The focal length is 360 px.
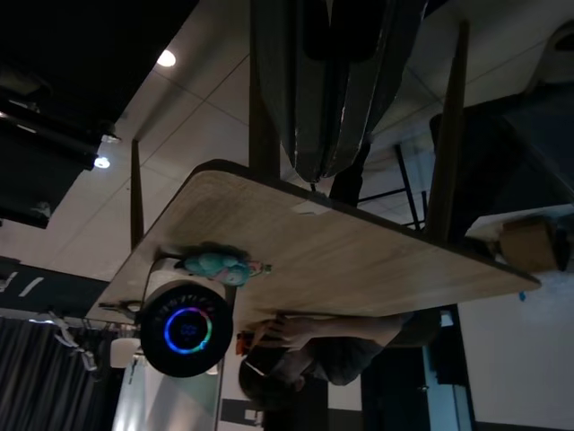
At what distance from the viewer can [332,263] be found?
55.7 cm

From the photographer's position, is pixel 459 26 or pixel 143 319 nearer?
pixel 143 319

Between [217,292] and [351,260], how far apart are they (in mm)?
205

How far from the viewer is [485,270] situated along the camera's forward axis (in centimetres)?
60.1

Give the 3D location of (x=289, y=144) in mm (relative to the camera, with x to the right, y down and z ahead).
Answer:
(0, -19, 91)

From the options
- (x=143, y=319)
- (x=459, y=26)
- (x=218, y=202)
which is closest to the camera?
(x=218, y=202)

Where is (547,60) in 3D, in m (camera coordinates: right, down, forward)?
(0.746, -0.461, 1.029)

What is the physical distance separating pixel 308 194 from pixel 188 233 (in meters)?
0.165

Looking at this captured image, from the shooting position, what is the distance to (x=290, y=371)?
1.081 m

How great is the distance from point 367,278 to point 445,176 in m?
0.293

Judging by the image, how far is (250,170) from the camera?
347 millimetres

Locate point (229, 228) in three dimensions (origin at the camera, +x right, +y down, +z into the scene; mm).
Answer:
(-70, 9, 436)

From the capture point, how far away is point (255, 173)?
34.8 cm

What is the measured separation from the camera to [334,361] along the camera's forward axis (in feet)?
3.610

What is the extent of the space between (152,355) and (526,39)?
3.997 ft

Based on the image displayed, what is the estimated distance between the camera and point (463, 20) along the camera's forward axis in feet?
3.163

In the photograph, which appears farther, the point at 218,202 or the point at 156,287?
the point at 156,287

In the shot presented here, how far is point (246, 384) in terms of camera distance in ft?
3.538

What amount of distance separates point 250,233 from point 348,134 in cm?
37.2

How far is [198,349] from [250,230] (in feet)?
0.630

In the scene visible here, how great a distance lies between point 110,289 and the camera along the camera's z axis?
0.730 metres

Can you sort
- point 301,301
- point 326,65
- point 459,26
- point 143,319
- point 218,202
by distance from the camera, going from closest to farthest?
1. point 326,65
2. point 218,202
3. point 143,319
4. point 301,301
5. point 459,26

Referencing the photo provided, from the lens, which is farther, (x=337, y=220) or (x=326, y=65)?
(x=337, y=220)
